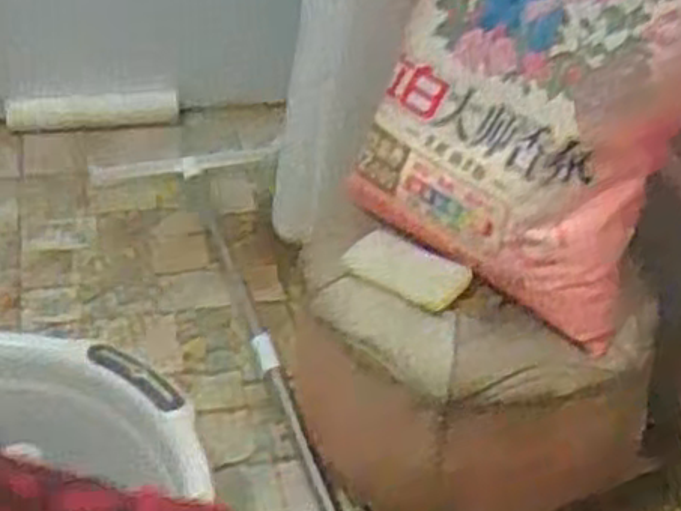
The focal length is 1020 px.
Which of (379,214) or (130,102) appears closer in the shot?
(379,214)

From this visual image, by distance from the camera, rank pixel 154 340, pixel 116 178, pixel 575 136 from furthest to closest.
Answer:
pixel 116 178, pixel 154 340, pixel 575 136

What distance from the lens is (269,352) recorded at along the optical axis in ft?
3.650

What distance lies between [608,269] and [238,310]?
0.488 meters

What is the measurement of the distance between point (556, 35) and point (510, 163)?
0.338 feet

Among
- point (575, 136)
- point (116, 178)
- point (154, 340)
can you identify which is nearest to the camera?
point (575, 136)

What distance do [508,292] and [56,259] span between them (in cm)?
65.9

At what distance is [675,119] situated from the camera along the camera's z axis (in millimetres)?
742

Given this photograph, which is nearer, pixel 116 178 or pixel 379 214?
pixel 379 214

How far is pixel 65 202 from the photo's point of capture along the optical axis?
54.91 inches

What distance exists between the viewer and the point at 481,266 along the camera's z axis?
0.803 meters

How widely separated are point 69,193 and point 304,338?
0.494 metres

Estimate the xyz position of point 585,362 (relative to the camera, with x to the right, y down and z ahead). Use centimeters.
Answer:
(18.3, 8.1, 79.4)

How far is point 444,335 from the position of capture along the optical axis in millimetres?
816

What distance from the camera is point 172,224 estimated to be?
1.324m

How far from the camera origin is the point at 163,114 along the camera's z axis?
1521 millimetres

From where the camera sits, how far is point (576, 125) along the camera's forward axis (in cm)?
73.0

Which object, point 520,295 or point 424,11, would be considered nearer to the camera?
point 520,295

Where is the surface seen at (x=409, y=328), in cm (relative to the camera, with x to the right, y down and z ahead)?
(5.4, 5.7, 81.9)

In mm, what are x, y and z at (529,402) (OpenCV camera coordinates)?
(141, 110, 787)

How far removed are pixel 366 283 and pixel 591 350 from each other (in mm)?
183

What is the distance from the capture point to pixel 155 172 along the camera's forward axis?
1417 mm

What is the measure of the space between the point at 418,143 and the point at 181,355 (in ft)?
1.401
